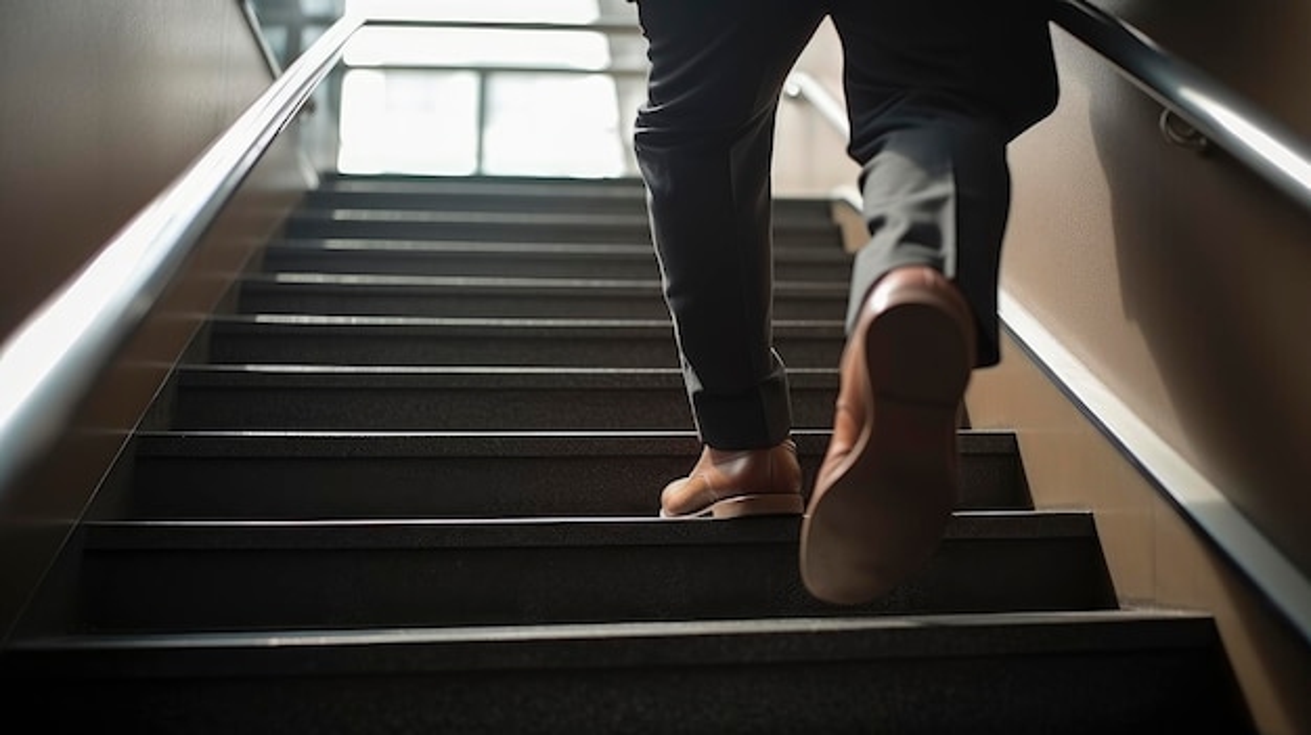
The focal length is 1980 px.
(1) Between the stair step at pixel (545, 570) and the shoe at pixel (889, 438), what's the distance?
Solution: 2.0 ft
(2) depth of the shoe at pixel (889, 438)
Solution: 5.4 ft
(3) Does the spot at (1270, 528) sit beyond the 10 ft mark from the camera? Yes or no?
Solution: No
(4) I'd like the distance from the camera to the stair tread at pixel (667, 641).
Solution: 6.2 ft
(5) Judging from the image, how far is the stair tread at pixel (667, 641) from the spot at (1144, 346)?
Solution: 2.5 ft
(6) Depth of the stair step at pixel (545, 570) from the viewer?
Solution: 7.1 ft
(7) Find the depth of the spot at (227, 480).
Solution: 7.9 ft
